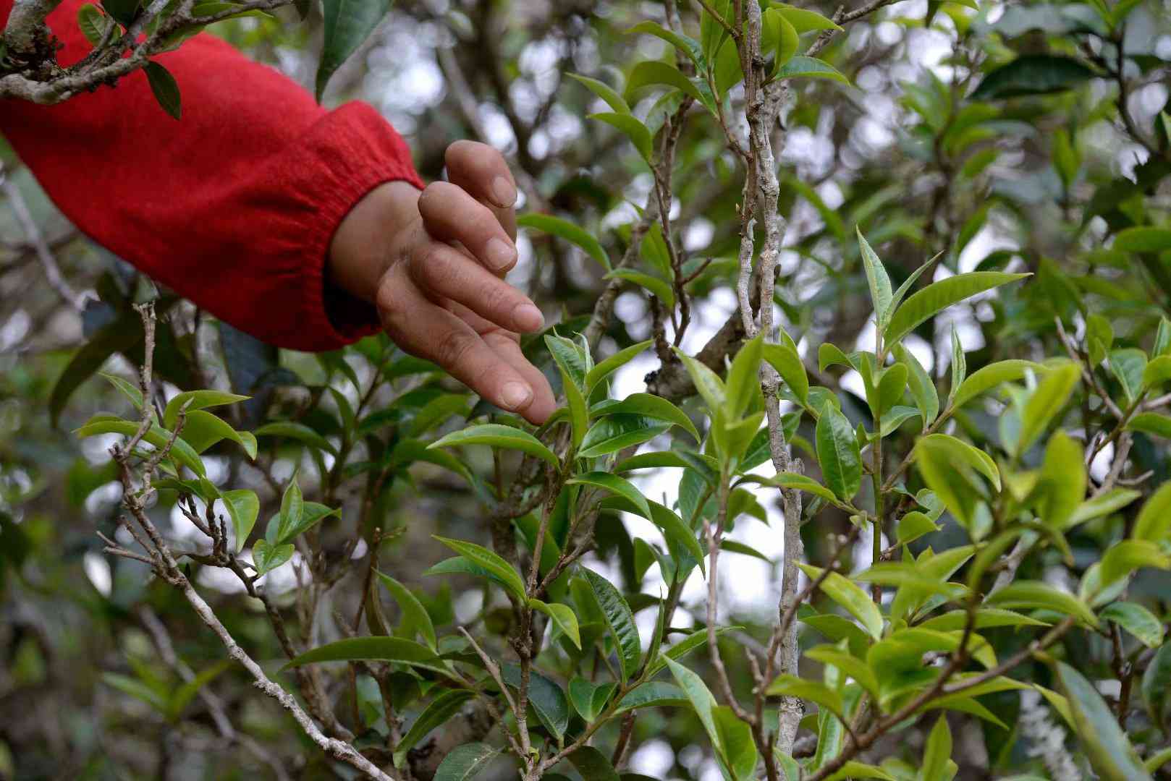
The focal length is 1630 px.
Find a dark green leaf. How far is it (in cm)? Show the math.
Pixel: (1032, 77)
Opposite edges: (972, 92), (1091, 70)
Size in the image = √((1091 − 972)² + (92 − 70)²) = 121 px
Physical size ≈ 7.7 cm
Depth = focal length × physical size ÷ size in the image = 1630 × 7.7 ÷ 121 = 103.7 cm
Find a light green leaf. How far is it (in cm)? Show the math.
Pixel: (941, 299)
Opposite edges: (888, 325), (1026, 275)
Size in the image = √((1026 − 888)² + (325 − 275)²) = 147 px
Physical size ≈ 6.2 cm
Depth = focal length × physical size ÷ size in the image = 1630 × 6.2 ÷ 147 = 68.7 cm
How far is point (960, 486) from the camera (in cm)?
57.6
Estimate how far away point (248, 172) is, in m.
0.932
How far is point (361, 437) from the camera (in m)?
0.935
